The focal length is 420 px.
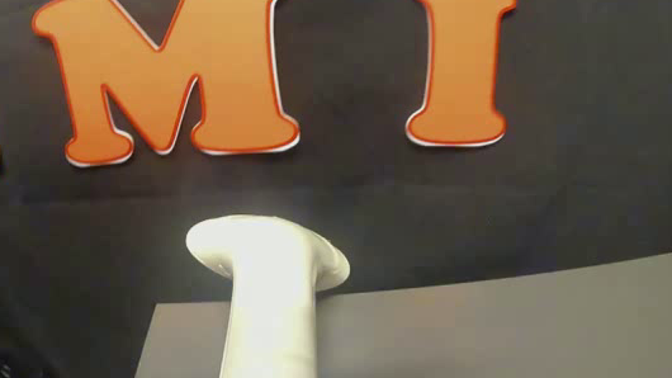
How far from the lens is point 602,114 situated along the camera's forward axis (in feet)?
1.977

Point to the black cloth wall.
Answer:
(620,110)

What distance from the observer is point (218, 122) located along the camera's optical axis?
0.587 m

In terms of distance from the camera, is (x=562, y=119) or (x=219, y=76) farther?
(x=562, y=119)

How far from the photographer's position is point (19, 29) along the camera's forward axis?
1.617 feet

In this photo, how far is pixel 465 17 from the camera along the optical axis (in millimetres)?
526

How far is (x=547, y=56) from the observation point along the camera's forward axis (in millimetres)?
557

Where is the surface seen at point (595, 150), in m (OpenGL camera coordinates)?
(0.462, 0.098, -0.630)

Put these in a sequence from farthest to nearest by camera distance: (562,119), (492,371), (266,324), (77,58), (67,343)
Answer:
1. (67,343)
2. (562,119)
3. (77,58)
4. (492,371)
5. (266,324)

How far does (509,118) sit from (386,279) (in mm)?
385

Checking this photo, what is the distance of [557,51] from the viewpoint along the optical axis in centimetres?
55.4

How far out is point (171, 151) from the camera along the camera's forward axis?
609 millimetres

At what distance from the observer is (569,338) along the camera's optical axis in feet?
0.790

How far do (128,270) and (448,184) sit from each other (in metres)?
0.614

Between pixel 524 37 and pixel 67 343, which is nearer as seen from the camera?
pixel 524 37

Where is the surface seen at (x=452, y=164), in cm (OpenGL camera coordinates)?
(18.0, 4.8, -62.9)

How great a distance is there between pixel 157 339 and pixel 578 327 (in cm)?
30.2
